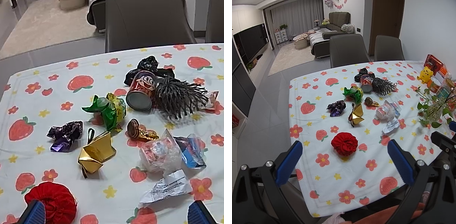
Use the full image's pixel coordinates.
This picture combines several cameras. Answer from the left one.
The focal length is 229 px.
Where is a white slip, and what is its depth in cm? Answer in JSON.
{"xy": [167, 190], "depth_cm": 38.8}
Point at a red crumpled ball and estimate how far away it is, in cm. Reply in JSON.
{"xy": [52, 205], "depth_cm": 36.0}
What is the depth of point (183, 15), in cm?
99.7
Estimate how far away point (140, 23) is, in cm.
100.7
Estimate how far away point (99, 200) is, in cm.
42.3
